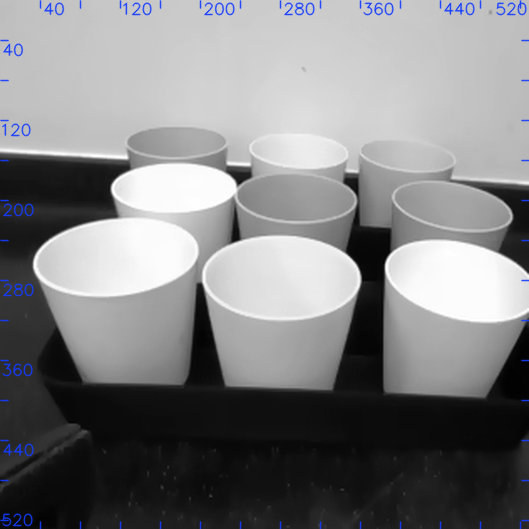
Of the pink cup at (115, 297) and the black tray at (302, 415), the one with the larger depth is the black tray.
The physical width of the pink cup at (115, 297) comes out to 68 millimeters.
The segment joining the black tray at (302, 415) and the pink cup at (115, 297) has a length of 109 millimeters.
